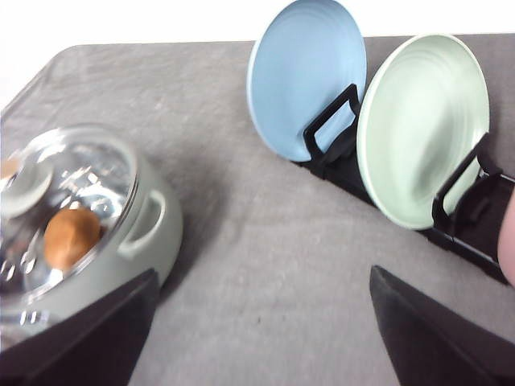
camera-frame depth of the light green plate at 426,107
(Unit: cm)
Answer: Close to 41.0cm.
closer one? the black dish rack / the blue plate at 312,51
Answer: That's the black dish rack.
